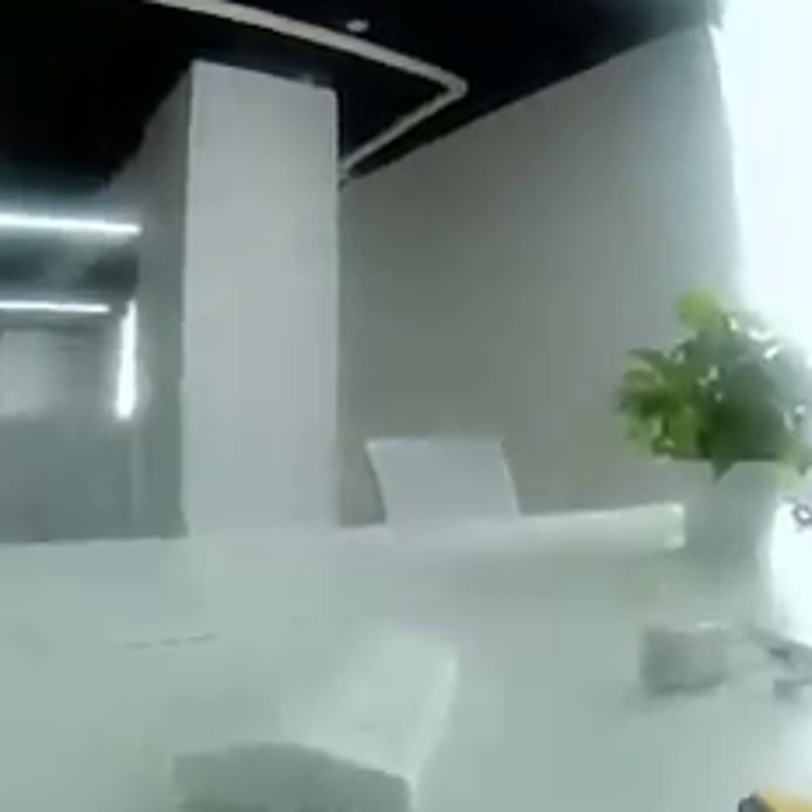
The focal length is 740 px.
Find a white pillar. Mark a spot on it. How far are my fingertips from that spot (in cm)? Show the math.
Where the fingertips would meet: at (287, 753), depth ≈ 12.4 cm
White pillar: at (239, 152), depth ≈ 303.5 cm
Forward = object depth − fingertip depth = 303.5 − 12.4 = 291.1 cm
Right of the fingertips ≈ -27.0 cm
Down from the fingertips ≈ -142.8 cm
Straight-line distance = √(forward² + right² + down²) = √(291.1² + (-27.0)² + (-142.8)²) = 325.4 cm
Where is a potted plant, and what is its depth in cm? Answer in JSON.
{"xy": [719, 400], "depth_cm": 87.8}
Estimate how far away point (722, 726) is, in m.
0.321
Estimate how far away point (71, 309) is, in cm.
437.6
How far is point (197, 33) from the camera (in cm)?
289.2
